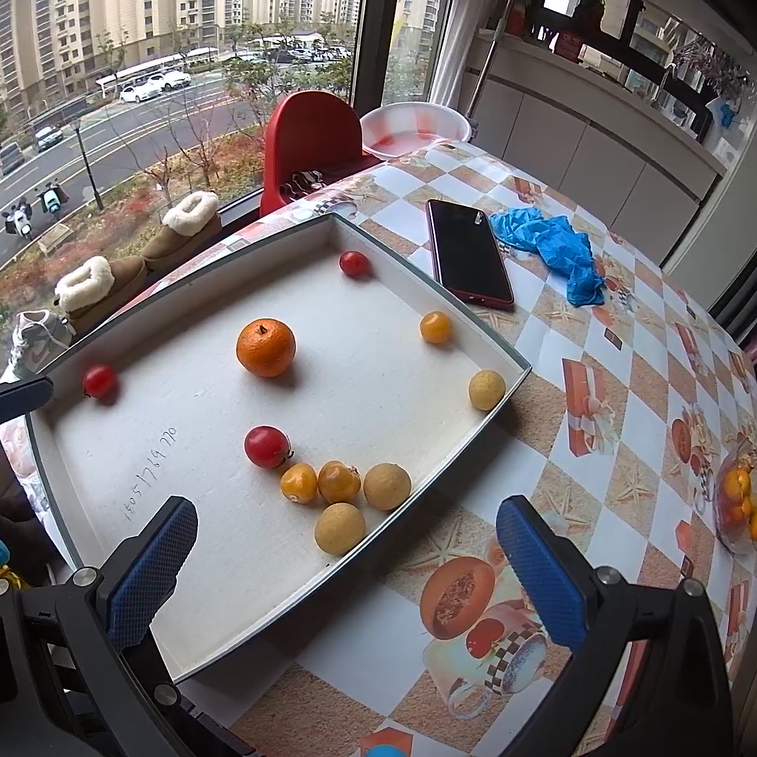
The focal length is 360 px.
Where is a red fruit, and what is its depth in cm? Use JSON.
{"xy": [265, 445], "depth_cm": 18.9}
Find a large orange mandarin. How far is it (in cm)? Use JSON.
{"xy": [265, 348], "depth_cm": 21.0}
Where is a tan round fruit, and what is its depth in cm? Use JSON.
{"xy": [388, 484], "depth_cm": 18.3}
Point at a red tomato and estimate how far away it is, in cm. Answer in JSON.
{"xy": [100, 379], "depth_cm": 20.0}
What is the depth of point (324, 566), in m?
0.18
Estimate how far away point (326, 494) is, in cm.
18.6
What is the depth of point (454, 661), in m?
0.16
